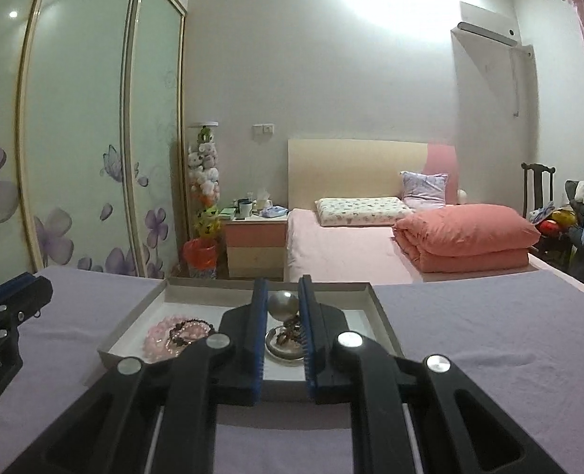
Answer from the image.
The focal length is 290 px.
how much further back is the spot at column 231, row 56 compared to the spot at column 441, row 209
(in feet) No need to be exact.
2
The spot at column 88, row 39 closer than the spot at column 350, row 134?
Yes.
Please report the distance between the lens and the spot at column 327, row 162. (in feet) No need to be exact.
7
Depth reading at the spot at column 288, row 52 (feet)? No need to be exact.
7
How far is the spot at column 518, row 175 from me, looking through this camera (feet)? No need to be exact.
7
